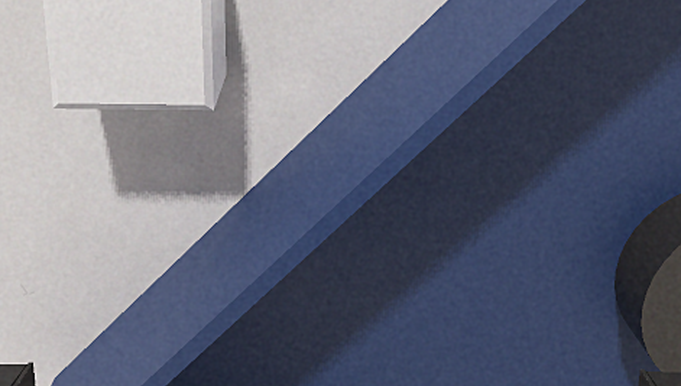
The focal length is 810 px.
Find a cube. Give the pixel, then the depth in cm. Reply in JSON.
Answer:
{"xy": [135, 20], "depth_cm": 14.2}

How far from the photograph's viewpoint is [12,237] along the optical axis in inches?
7.45

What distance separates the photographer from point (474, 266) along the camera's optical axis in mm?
194

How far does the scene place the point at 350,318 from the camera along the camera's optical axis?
198 millimetres

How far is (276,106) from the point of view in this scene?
0.180 m

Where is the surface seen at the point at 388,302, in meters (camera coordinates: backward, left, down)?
(-0.197, -0.011, 0.026)

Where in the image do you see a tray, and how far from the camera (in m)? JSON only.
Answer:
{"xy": [557, 175], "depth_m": 0.186}

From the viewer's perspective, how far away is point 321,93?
0.179 metres

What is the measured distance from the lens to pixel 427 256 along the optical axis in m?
0.192

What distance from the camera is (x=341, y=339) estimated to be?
20.0 cm

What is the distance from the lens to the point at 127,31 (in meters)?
0.142
